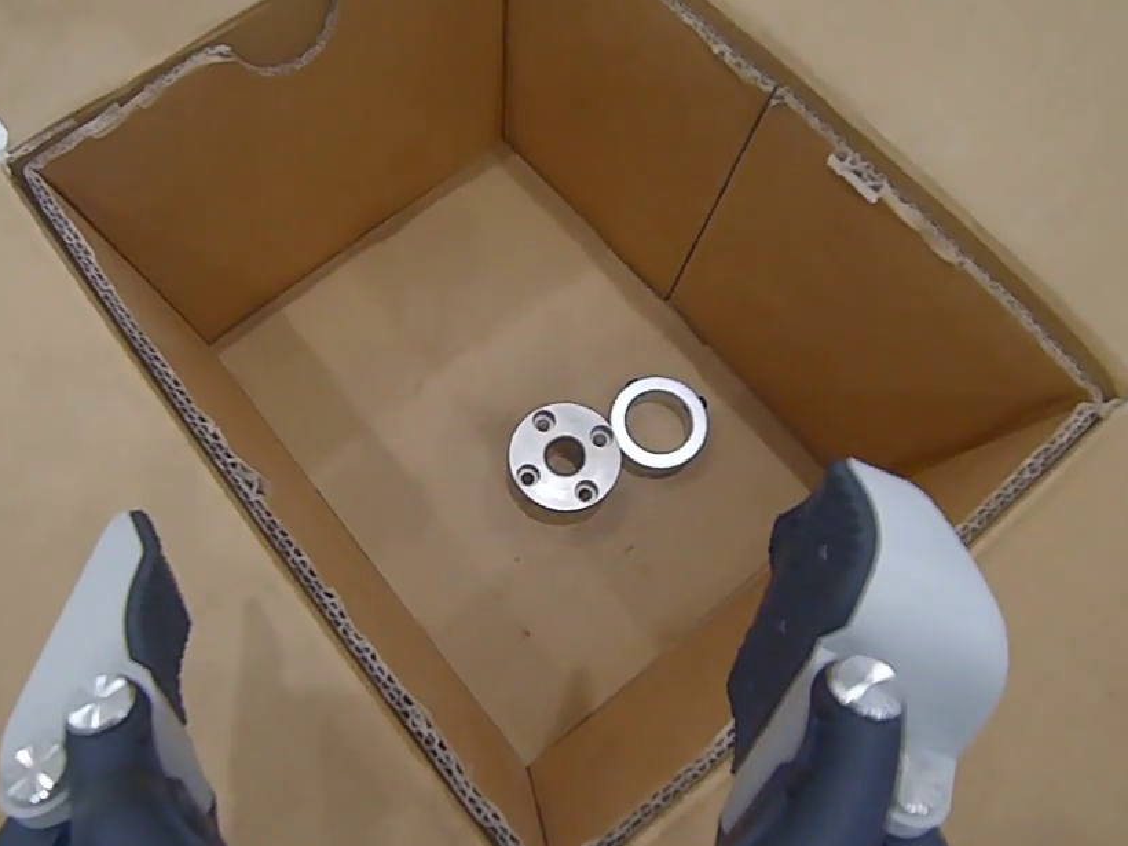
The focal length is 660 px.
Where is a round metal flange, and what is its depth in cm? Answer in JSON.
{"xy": [566, 461], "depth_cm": 34.9}
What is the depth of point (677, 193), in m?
0.30
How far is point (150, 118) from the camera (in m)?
0.24
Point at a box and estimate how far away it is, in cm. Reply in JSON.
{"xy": [823, 103], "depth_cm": 21.6}
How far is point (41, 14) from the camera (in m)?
0.23
